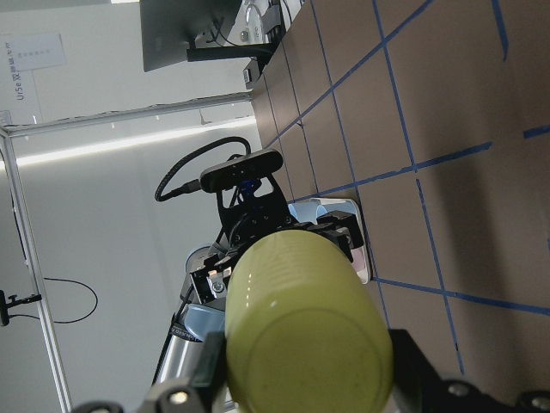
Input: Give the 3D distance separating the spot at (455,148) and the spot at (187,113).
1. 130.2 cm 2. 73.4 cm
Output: 1
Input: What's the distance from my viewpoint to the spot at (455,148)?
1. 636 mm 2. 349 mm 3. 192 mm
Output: 1
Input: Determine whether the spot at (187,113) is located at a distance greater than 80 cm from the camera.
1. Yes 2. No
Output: 1
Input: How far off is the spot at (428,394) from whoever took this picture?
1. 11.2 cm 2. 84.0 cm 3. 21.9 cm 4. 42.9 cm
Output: 1
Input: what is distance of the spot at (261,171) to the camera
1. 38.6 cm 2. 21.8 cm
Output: 1
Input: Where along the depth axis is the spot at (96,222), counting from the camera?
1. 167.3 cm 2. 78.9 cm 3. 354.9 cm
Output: 1
